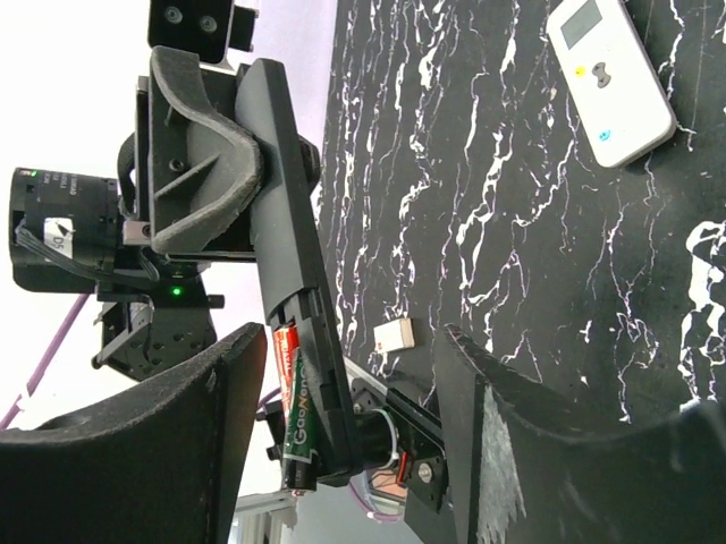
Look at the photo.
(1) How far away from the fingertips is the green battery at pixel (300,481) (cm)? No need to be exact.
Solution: 4
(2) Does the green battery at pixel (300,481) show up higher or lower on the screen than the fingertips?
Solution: lower
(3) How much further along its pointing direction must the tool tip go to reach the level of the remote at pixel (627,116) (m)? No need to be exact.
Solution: 0.19
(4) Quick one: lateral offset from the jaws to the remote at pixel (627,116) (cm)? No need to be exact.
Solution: right 17
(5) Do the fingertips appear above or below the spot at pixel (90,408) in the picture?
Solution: above
